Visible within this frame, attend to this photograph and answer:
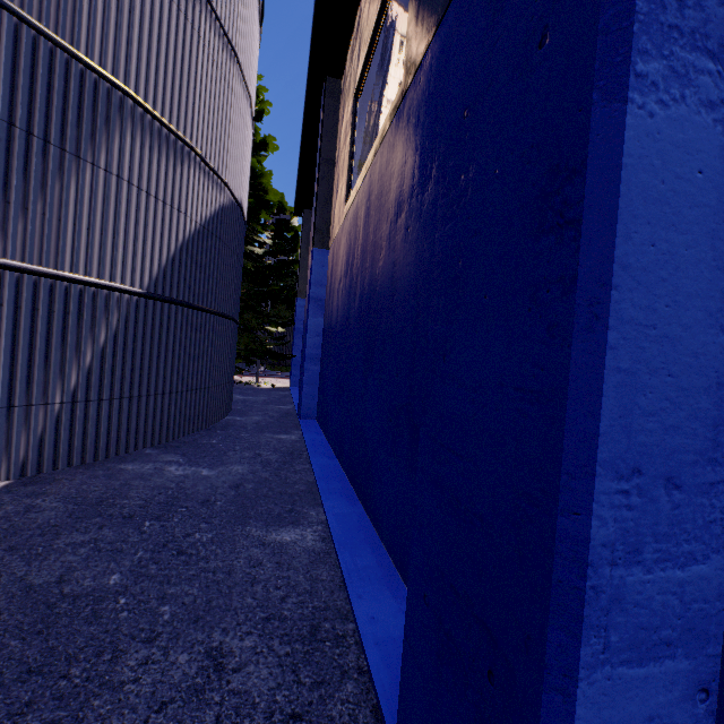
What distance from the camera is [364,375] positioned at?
201 inches

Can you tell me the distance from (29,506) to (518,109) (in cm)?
573

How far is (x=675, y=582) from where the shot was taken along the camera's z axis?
917mm

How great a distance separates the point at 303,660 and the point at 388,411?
2.21m

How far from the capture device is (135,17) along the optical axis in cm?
580

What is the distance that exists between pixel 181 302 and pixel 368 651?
679 cm

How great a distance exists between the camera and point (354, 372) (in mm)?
5805

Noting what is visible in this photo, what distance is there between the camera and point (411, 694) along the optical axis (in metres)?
1.64

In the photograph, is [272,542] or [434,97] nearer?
[434,97]

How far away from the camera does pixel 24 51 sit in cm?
458

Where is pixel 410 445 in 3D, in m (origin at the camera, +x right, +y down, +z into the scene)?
(0.43, 0.74, 3.24)

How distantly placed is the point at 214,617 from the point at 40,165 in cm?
592

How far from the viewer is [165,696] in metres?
2.02

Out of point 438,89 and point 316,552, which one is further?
point 316,552

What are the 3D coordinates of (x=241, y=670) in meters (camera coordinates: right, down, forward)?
(-0.74, 1.89, 2.22)

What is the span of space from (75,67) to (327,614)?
24.7 feet

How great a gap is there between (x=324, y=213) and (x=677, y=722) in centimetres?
1119

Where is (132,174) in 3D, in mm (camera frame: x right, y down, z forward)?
(-3789, -3097, 5988)

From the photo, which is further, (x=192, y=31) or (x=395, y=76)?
(x=192, y=31)

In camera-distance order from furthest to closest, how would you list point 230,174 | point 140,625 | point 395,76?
1. point 230,174
2. point 395,76
3. point 140,625

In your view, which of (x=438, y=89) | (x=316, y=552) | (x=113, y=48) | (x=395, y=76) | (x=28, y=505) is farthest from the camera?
(x=113, y=48)

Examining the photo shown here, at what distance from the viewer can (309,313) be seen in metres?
10.6

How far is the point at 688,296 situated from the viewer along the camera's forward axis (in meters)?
0.90
